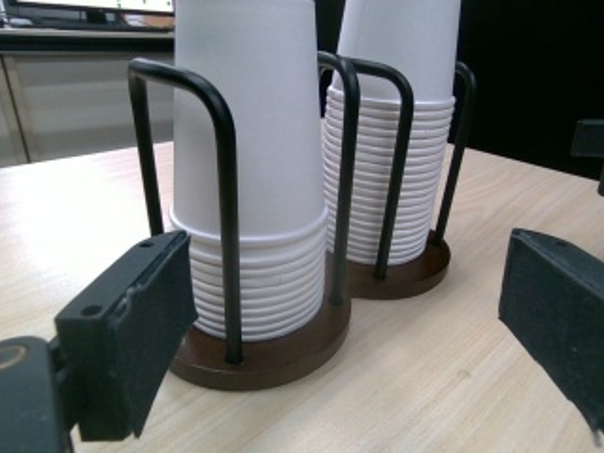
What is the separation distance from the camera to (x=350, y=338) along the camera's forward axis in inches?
8.37

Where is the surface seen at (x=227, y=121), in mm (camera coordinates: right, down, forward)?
(-24, -33, 130)

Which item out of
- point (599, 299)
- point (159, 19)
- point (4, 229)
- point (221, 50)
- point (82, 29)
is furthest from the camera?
point (159, 19)

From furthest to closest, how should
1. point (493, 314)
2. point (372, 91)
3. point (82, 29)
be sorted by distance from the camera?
1. point (82, 29)
2. point (493, 314)
3. point (372, 91)

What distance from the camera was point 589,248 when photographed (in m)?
0.310

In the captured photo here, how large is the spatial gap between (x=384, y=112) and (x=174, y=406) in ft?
0.562

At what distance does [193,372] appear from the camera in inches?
7.00

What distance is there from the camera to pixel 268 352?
0.185 metres

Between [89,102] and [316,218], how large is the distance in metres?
1.601

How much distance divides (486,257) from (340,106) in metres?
0.157

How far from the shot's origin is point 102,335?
6.4 cm

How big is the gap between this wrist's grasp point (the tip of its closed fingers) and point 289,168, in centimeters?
6.4

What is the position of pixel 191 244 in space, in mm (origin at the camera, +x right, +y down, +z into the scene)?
(-48, 8, 178)

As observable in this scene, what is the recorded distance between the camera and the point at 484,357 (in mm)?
203

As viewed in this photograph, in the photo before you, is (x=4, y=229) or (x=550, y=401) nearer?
(x=550, y=401)

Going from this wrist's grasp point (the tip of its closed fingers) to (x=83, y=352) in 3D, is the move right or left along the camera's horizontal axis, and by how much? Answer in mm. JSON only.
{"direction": "left", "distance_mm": 46}

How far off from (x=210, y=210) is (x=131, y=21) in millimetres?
1984

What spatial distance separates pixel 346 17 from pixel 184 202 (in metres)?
0.134

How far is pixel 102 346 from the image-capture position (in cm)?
6.4

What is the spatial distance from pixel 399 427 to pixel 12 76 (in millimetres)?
1614

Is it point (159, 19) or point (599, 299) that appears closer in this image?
point (599, 299)

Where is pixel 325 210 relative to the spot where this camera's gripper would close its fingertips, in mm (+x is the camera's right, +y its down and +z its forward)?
(0, -15, 81)

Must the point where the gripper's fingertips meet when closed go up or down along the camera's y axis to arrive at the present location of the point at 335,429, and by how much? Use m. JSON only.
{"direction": "down", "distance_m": 0.074}

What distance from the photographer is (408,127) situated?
0.200m

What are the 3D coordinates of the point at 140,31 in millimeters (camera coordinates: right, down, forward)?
(-591, -716, 1503)

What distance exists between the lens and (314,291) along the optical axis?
0.198 metres

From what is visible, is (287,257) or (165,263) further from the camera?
(287,257)
